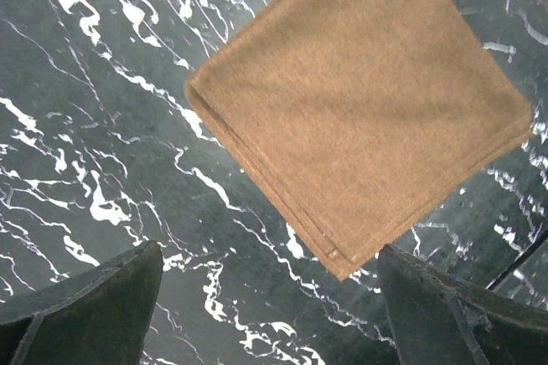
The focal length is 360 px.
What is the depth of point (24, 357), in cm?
6.7
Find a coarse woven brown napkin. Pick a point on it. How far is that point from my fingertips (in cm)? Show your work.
Where the fingertips would meet: pixel (268, 247), depth ≈ 14.9 cm
Coarse woven brown napkin: pixel (355, 98), depth ≈ 33.8 cm
Ahead = object depth - fingertip depth = 33.8 - 14.9 = 18.9 cm
Right of the fingertips ≈ 7.8 cm
Down from the fingertips ≈ -11.7 cm
Total distance = sqrt(ahead^2 + right^2 + down^2) = sqrt(18.9^2 + 7.8^2 + (-11.7)^2) = 23.6 cm
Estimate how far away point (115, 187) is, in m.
0.36
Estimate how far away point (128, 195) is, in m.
0.36
